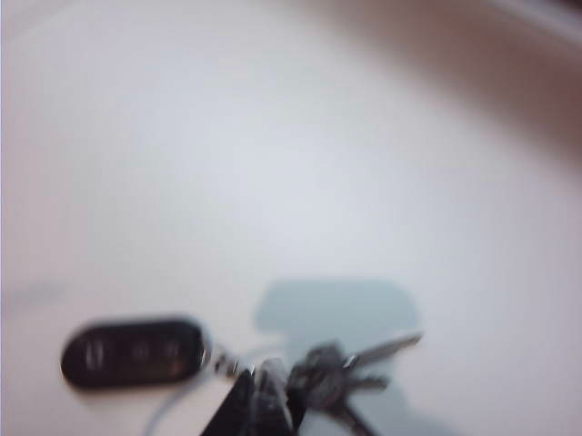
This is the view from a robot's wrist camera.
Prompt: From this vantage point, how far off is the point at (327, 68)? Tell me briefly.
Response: I'd say 33.7 cm.

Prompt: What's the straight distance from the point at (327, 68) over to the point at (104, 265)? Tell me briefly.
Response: It's about 22.4 cm.

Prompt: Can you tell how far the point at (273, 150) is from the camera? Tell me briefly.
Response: The depth is 29.4 cm.

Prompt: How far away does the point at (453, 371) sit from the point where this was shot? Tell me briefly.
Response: It's 22.7 cm away.

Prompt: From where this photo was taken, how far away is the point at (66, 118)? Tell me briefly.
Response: I'd say 29.8 cm.

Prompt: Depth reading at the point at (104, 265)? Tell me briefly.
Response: Roughly 24.6 cm.

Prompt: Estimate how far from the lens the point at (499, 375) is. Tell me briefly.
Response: Estimated at 22.6 cm.

